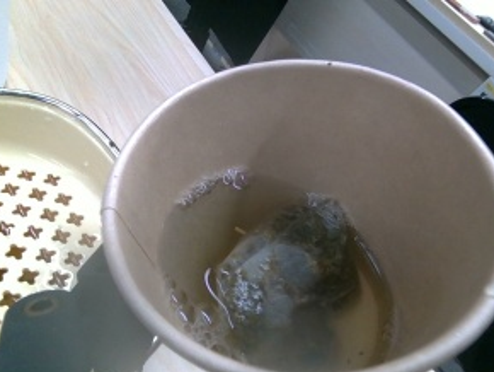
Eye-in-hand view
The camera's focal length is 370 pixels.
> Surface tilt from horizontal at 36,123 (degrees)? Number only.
63
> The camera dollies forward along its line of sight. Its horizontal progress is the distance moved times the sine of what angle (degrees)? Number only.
48
